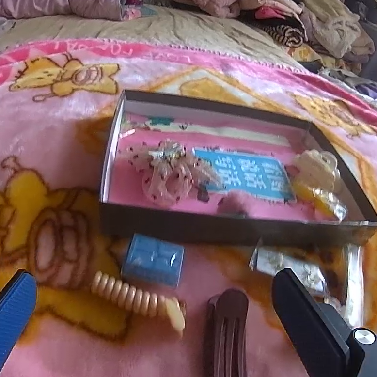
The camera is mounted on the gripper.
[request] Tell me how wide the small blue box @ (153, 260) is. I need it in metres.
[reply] My estimate is 0.044 m.
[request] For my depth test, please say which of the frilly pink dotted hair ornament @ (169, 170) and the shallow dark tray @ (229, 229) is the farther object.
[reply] The frilly pink dotted hair ornament.
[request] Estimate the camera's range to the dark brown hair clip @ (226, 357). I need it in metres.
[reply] That's 0.182 m.
